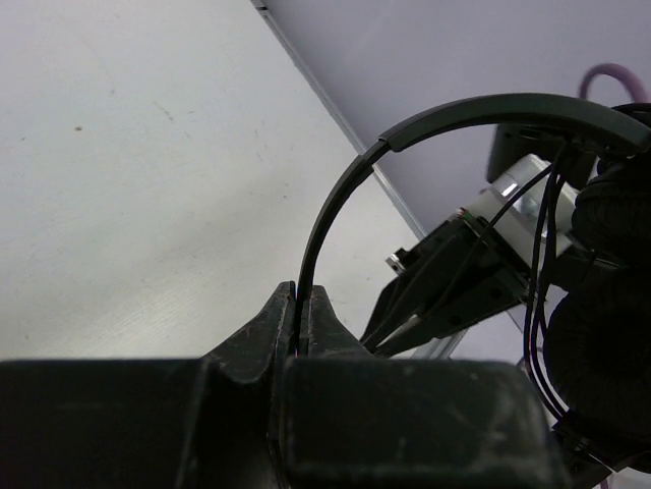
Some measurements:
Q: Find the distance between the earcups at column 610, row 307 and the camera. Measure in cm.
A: Roughly 15.9 cm
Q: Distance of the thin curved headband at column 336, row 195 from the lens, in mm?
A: Roughly 122 mm
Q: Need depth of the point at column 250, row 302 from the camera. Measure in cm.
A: Roughly 49.2 cm
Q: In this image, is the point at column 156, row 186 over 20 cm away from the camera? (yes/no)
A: Yes
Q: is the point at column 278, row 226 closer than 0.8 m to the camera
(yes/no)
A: Yes
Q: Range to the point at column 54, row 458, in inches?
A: Roughly 1.1 in
